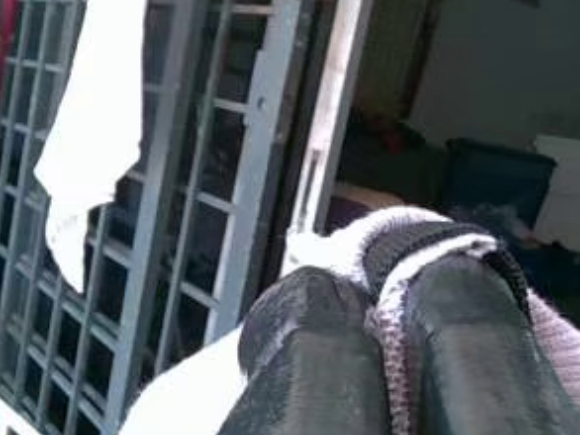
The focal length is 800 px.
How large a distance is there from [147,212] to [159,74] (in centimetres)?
20.7

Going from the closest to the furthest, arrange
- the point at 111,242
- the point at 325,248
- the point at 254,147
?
the point at 325,248 < the point at 254,147 < the point at 111,242

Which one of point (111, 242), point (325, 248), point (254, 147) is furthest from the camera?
point (111, 242)

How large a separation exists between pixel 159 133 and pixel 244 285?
264 millimetres

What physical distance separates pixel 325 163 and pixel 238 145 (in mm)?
129

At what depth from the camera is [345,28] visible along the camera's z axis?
3.749 ft

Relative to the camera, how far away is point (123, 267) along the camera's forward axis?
4.320ft

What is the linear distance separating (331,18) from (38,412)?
889 mm

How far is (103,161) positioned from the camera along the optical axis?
1.198 m

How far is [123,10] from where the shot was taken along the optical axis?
113.2 cm

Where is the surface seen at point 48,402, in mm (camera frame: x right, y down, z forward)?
(-440, 338, 1467)

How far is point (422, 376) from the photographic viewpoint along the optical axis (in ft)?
0.245

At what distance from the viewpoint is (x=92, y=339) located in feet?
4.486

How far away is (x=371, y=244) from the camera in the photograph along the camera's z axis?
0.096m

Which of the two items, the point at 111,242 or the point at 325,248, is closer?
the point at 325,248

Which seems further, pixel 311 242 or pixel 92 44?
pixel 92 44

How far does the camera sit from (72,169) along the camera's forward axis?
4.112 ft

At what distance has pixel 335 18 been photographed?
113.7 centimetres

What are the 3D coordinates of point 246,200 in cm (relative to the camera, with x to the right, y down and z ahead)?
(-6.1, -2.3, 112.7)

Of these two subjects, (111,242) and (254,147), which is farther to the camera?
(111,242)

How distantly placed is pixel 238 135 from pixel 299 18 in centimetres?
19.5

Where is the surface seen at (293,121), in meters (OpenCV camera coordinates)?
(0.006, -0.134, 1.134)
